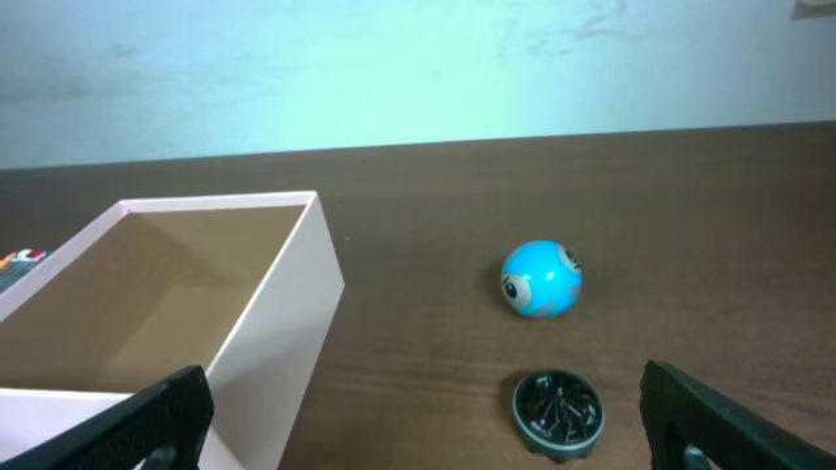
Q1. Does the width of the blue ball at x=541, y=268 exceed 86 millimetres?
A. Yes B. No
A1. B.

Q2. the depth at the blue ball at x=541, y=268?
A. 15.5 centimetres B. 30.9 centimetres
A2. B.

